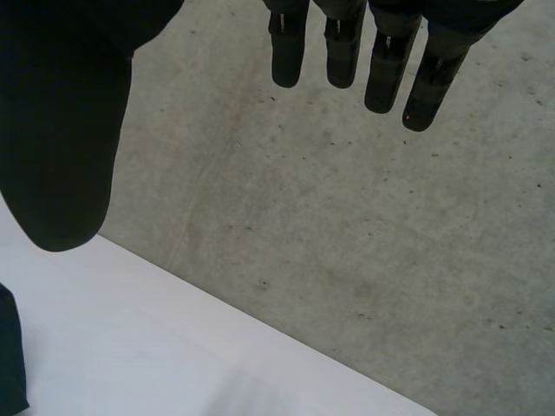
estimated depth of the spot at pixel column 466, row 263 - 62.7 cm.
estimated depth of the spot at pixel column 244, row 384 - 50.8 cm.
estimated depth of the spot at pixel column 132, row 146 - 74.7 cm.
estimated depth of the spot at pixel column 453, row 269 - 63.2 cm.
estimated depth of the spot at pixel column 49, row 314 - 47.6 cm.
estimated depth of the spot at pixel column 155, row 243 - 75.4 cm.
